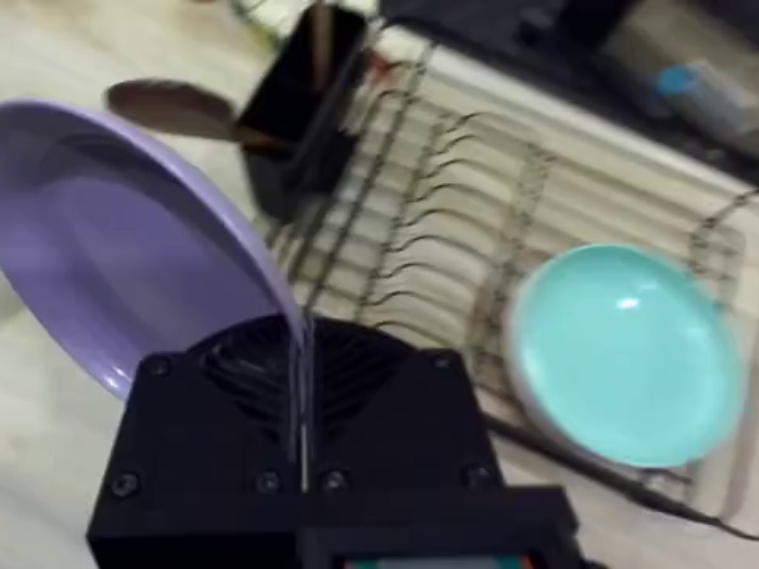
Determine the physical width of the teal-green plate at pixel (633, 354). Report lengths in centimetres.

~18.5 centimetres.

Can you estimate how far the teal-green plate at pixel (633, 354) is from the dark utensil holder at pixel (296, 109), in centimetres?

~33.8 centimetres.

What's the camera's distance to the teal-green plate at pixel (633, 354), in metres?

~0.466 metres.

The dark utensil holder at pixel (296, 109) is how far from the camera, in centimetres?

~47.5 centimetres.

